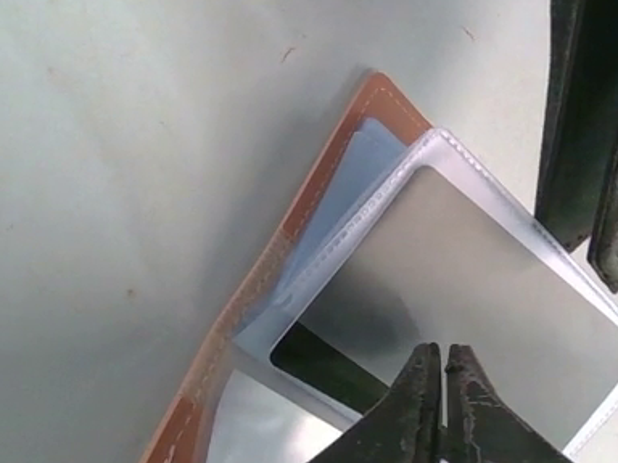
Question: What distance is point (214, 60) from the camera at in m? No need to be exact. Just the number.
Answer: 0.16

Question: What's the distance between point (514, 433) and point (419, 241) in m? No need to be exact. Just the number.
Answer: 0.06

Question: Can you tell how far point (258, 103) is from the camera in m? No need to be exact. Just the number.
Answer: 0.17

Question: Where along the depth axis is point (142, 282), counting from the camera in m? No need to be exact. Just the number.
Answer: 0.15

Question: Please tell me the depth of point (419, 241) as seen from the camera. Use m. No need to be exact. Just the number.
Answer: 0.15

Question: Camera distance of point (164, 174) in m? No need to be exact. Just the number.
Answer: 0.15

Question: which of point (514, 433) and point (377, 10) does the camera see from farther away
Answer: point (377, 10)

Question: What's the as-the-crow-flies distance from point (164, 174) to point (258, 103) in m? No need to be exact. Just the number.
Answer: 0.03

